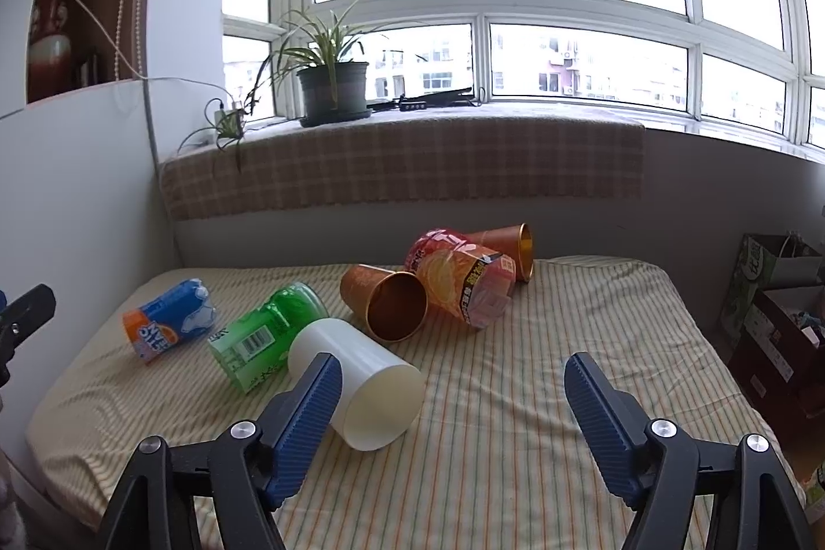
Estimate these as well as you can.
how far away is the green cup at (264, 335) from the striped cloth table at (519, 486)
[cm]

about 24.1 centimetres

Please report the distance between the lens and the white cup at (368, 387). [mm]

about 210 millimetres

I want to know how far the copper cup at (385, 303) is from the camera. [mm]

about 371 millimetres

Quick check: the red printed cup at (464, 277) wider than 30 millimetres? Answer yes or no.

yes

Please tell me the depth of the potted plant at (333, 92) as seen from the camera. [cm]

about 56.7 centimetres

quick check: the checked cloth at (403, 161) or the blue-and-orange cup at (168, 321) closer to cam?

the blue-and-orange cup

